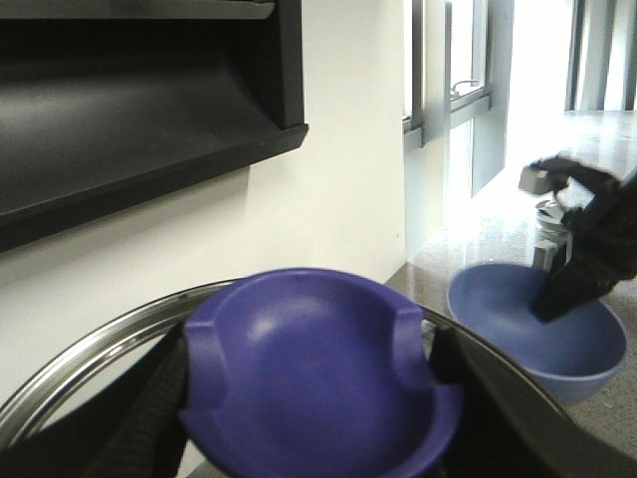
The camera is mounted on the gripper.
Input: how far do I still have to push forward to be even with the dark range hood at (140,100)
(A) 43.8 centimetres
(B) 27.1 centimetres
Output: (B)
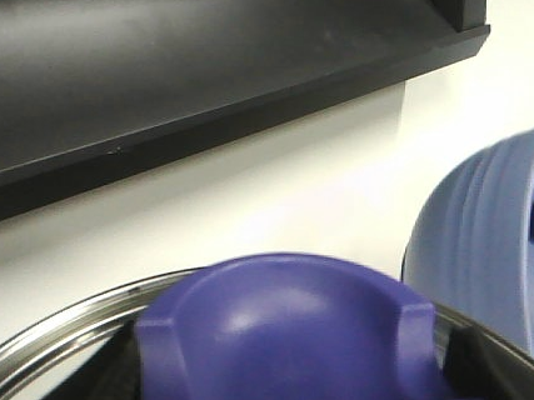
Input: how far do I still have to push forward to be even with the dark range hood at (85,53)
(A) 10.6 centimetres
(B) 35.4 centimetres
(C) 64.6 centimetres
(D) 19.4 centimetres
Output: (D)
